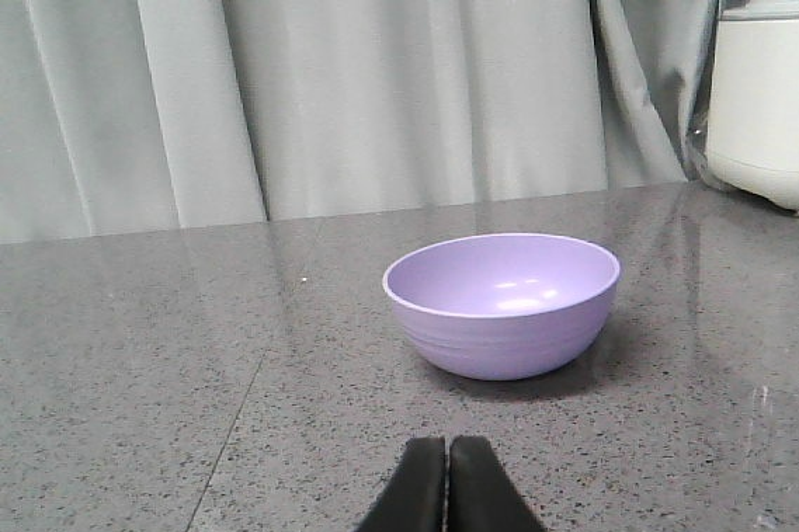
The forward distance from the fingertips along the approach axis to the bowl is 0.320 meters.
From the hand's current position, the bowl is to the right.
